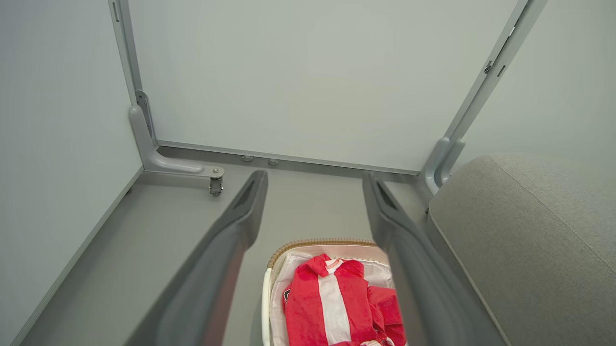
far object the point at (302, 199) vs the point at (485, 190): point at (302, 199)
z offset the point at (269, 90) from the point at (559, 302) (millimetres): 324
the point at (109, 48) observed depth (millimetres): 441
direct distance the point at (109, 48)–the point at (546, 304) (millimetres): 952
